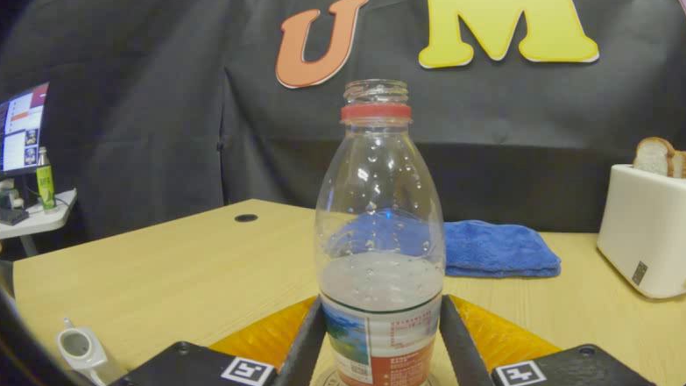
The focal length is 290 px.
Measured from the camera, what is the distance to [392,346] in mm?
106

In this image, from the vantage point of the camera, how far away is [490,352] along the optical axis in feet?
0.254

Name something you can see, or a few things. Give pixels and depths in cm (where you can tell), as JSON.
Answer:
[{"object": "toaster", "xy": [662, 230]}, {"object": "teapot", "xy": [79, 351]}, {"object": "bottle", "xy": [379, 267], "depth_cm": 10.3}, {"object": "blue cloth", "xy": [498, 249], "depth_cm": 35.2}]

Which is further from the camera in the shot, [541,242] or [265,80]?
[265,80]

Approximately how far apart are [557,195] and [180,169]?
107.1 centimetres

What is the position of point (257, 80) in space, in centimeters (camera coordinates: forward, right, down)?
(79.2, -28.6, -39.4)

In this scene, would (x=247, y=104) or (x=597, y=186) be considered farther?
(x=247, y=104)

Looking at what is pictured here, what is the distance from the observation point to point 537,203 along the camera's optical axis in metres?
0.397

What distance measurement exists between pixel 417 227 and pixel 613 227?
387mm

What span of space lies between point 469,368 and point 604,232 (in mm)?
408

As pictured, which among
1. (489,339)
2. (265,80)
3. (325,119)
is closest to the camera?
(489,339)

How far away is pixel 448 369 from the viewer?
0.173m

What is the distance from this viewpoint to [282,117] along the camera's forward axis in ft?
2.367

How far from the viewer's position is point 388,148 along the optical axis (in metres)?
0.106

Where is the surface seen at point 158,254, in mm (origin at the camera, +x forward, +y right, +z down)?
(409, -337, 128)

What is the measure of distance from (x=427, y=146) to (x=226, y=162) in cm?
75.2

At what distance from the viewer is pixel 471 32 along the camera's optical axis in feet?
1.304

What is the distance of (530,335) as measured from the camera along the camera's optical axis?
8.0 centimetres
